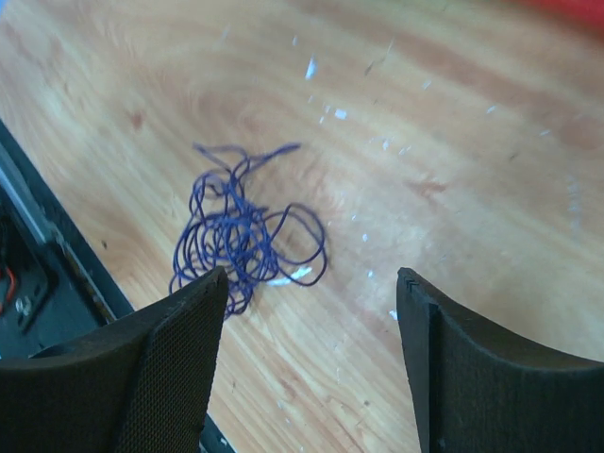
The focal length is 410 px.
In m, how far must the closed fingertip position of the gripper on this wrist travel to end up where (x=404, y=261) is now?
0.087

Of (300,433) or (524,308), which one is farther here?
(300,433)

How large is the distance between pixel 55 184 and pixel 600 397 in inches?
18.43

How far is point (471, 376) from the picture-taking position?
0.231 feet

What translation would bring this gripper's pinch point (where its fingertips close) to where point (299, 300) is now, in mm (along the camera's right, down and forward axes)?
(-5, 27, 101)

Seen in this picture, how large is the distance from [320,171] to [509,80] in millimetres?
117

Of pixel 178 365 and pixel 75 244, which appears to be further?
pixel 75 244

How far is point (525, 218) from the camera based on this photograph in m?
0.190

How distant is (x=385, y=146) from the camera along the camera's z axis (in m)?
0.234

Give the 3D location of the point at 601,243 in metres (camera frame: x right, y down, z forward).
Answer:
(0.134, 0.007, 0.172)

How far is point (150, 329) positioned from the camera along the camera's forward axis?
0.089m

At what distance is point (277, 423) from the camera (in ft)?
0.811

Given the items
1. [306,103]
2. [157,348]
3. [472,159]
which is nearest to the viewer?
[157,348]

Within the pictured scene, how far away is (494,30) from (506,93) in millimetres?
37

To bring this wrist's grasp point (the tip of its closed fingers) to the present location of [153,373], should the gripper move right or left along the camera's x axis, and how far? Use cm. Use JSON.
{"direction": "left", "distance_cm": 3.6}

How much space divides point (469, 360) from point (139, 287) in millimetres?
303

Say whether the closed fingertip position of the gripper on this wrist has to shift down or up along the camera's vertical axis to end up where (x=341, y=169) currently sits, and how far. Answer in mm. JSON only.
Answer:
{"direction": "up", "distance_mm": 54}

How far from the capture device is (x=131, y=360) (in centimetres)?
7.8

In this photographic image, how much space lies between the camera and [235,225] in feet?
0.921

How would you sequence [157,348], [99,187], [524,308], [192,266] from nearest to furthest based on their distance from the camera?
1. [157,348]
2. [524,308]
3. [192,266]
4. [99,187]

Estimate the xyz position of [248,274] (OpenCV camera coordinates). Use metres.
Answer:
(-0.034, 0.031, 0.270)

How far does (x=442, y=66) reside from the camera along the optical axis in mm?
222

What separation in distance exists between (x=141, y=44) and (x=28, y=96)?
7.39 inches

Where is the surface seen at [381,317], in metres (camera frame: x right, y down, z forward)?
(0.044, 0.050, 0.221)

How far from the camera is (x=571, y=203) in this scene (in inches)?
7.10

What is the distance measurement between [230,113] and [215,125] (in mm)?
16

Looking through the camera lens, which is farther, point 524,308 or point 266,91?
point 266,91
